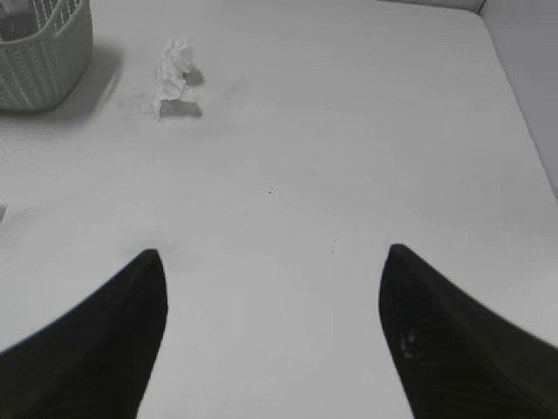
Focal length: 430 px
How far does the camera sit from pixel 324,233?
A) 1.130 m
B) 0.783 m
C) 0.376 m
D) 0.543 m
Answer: C) 0.376 m
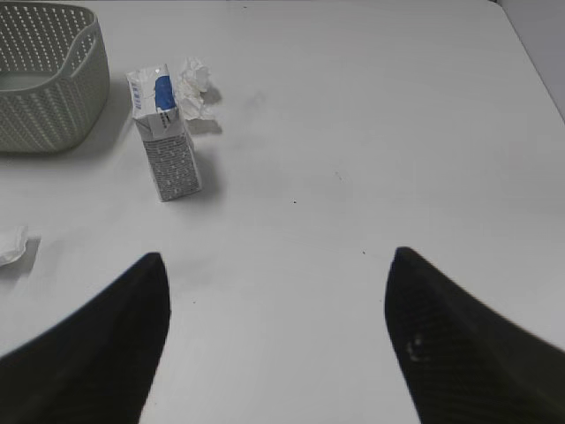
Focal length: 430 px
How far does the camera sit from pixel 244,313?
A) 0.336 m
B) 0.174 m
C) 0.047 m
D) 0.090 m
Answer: A) 0.336 m
